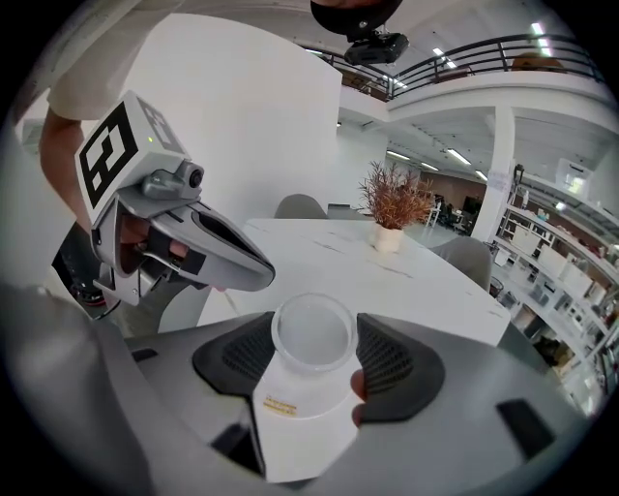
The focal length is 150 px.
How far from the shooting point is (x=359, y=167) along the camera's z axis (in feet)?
12.549

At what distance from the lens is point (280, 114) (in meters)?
0.951

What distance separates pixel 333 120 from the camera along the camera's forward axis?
1.104 m

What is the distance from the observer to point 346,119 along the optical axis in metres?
3.113

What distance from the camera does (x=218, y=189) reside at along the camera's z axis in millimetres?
1078

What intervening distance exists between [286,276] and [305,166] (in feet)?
3.992

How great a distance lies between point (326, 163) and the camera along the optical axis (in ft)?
4.257

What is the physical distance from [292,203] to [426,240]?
9.707 ft

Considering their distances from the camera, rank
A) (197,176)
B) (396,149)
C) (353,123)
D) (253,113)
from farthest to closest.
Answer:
(396,149) > (353,123) > (253,113) > (197,176)

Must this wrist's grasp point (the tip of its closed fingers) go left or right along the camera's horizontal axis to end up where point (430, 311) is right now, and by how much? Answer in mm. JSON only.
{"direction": "right", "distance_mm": 263}

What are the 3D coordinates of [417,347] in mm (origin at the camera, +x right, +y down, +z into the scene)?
(43, 42, 44)

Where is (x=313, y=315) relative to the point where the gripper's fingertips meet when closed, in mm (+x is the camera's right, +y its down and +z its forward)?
(8, 0, -6)

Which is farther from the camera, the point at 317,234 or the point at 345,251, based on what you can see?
the point at 317,234

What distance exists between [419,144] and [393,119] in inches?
65.94

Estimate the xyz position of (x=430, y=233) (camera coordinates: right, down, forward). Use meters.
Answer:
(2.830, -0.222, 2.935)

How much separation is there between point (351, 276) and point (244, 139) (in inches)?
50.51

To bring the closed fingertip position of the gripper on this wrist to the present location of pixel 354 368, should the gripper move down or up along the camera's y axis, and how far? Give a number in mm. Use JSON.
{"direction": "down", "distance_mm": 124}

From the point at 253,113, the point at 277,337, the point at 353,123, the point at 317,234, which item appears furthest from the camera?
the point at 353,123

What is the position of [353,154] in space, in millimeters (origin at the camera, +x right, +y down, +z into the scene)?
(1134, -2467, 3621)

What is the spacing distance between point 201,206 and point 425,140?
5.448m

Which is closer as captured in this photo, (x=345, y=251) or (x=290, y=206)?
(x=345, y=251)

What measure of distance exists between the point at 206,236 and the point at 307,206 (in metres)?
0.848

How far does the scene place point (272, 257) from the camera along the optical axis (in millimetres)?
370

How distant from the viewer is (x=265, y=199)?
129.0 cm

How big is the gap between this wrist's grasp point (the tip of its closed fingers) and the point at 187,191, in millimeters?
171

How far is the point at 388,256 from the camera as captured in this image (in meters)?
0.422

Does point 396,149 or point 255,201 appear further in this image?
point 396,149
